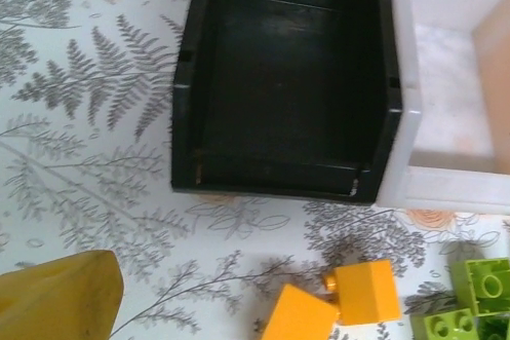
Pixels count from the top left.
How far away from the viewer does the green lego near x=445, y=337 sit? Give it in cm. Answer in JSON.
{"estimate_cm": 22.4}
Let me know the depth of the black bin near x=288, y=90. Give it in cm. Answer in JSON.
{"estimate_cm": 29.3}
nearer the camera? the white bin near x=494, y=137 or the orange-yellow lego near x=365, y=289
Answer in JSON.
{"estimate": "orange-yellow lego"}
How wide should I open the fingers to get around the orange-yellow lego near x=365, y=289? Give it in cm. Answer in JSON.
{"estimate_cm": 3.3}
